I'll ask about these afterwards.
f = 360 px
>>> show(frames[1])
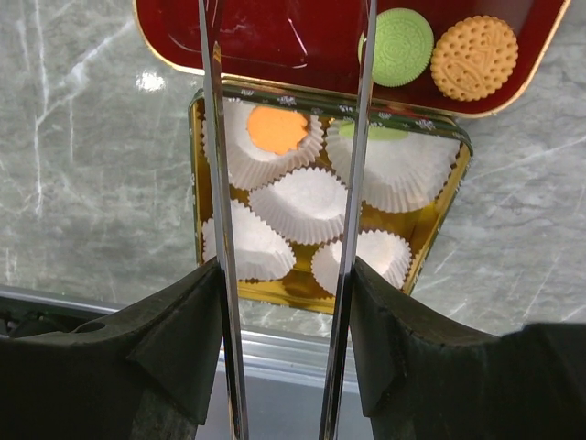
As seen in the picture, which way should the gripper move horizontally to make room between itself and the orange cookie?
Left.
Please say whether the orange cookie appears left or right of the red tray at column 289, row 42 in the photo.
Right.
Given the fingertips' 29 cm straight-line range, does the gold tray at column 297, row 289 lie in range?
Yes.
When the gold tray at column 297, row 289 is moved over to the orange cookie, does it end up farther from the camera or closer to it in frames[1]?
Closer.
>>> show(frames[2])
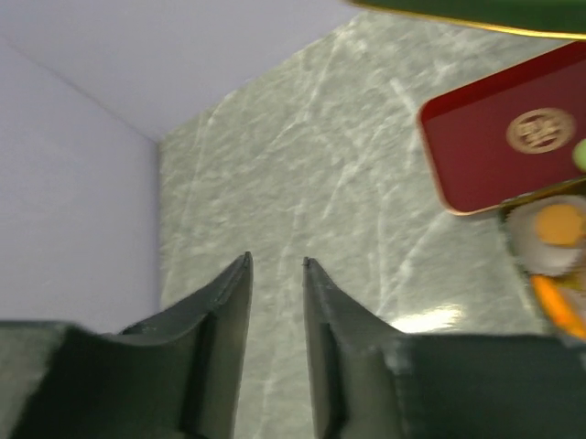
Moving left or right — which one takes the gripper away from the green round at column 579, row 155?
Left.
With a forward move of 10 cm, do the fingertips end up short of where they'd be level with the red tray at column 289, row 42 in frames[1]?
Yes.
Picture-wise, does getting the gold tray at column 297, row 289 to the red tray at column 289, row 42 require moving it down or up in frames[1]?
Up.
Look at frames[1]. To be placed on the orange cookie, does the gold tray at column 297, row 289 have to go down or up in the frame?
Up.
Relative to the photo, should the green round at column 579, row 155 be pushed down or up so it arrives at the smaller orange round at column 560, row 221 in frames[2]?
Down.
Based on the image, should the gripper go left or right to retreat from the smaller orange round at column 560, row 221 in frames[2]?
Left.
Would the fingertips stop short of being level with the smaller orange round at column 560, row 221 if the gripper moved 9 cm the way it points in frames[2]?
Yes.
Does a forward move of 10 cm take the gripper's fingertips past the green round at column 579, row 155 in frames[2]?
No.
